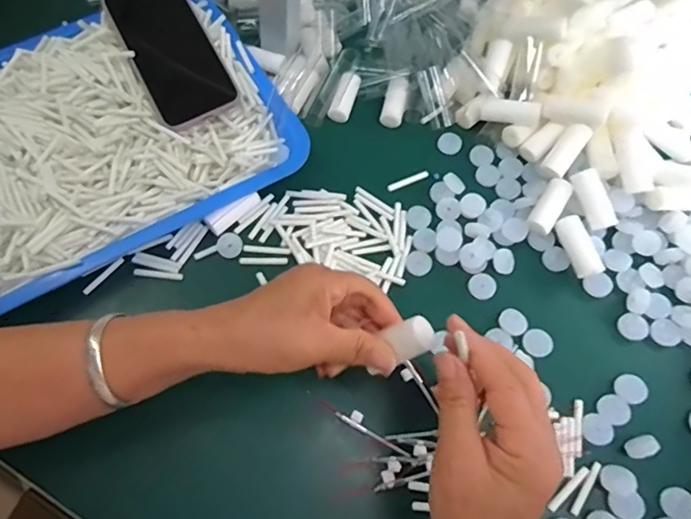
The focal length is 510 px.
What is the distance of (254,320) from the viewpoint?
0.978 feet

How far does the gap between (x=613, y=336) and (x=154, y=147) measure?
416mm

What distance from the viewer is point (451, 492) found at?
0.956 feet

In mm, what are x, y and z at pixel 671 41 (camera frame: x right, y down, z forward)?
(333, -227, 551)

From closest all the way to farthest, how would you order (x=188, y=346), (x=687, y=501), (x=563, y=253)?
(x=188, y=346) → (x=687, y=501) → (x=563, y=253)

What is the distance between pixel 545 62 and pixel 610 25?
81mm

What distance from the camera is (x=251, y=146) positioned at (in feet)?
1.451

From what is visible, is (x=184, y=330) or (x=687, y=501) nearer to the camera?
(x=184, y=330)

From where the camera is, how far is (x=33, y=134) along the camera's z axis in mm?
402

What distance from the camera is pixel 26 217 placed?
1.229 ft

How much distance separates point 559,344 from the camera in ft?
1.428

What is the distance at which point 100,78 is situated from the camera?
0.428 m

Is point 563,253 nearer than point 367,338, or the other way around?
point 367,338

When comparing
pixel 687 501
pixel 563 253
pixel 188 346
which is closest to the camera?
pixel 188 346

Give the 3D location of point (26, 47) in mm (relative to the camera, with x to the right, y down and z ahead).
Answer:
(-300, -199, 433)

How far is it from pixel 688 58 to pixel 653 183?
0.630ft

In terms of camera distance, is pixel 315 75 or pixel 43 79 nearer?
pixel 43 79

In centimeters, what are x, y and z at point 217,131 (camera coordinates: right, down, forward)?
(-11.8, -11.7, 44.7)

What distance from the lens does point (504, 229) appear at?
45.7cm

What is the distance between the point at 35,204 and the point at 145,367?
180 millimetres

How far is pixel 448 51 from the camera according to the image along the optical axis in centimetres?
51.8

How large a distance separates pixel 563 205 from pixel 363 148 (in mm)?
180

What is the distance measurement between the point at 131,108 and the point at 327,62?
0.636 ft
